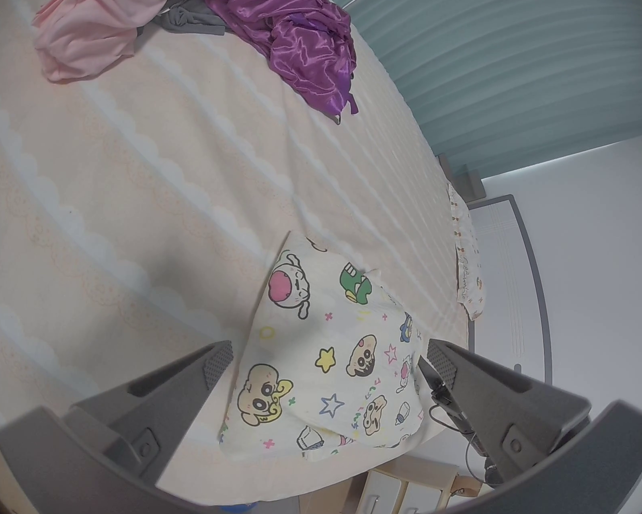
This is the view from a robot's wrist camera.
**What's the range from the camera to point [432, 192]?**
79.0 centimeters

**point [223, 96] further than 30 centimeters from cam
(Y/N)**
N

**Point [431, 269] from point [387, 245], distance?**
28.4 centimeters

**Estimate the distance between the camera and point [387, 245].**
36.6 centimeters

**Under 10 centimeters from the camera, point [395, 399]? (Y/N)**
N

**Between point [431, 269] and point [265, 272], which is at greater depth?**
point [431, 269]

